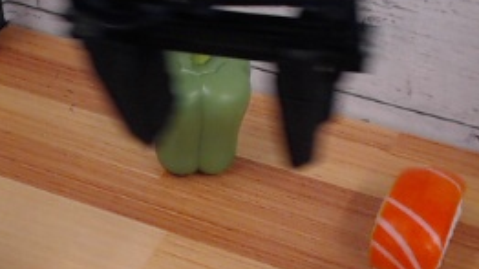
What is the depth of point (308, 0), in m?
0.315
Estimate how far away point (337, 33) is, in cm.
32.7
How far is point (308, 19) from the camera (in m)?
0.324
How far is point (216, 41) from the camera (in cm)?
34.3
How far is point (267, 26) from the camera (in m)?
0.336
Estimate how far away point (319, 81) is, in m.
0.330
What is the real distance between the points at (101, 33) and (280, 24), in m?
0.056
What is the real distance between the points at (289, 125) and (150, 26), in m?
0.053
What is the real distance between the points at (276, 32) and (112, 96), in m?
0.063
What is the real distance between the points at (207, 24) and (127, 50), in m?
0.031
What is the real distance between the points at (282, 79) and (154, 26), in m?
0.046
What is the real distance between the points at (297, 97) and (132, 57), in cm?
6.0
